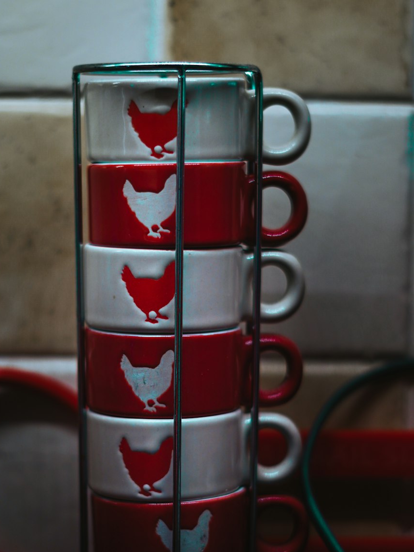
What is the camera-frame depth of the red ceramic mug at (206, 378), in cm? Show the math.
Edges: (85, 372), (301, 372)
Actual size across the line of sight ≈ 7.5 cm
Apparent size = 301 - 85 = 216 px
Focal length ≈ 1670 px
Depth = focal length · actual size / apparent size = 1670 · 7.5 / 216 = 58.0 cm
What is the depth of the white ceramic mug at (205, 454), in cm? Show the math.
Edges: (87, 457), (300, 453)
Actual size across the line of sight ≈ 7.4 cm
Apparent size = √((300 - 87)² + (457 - 453)²) = 213 px
Depth = focal length · actual size / apparent size = 1670 · 7.4 / 213 = 58.0 cm
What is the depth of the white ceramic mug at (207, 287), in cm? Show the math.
Edges: (84, 287), (305, 291)
Actual size across the line of sight ≈ 7.6 cm
Apparent size = √((305 - 84)² + (291 - 287)²) = 221 px
Depth = focal length · actual size / apparent size = 1670 · 7.6 / 221 = 57.4 cm
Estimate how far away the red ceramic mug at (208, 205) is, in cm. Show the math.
Edges: (88, 206), (308, 204)
Actual size across the line of sight ≈ 7.5 cm
Apparent size = √((308 - 88)² + (206 - 204)²) = 220 px
Depth = focal length · actual size / apparent size = 1670 · 7.5 / 220 = 56.9 cm
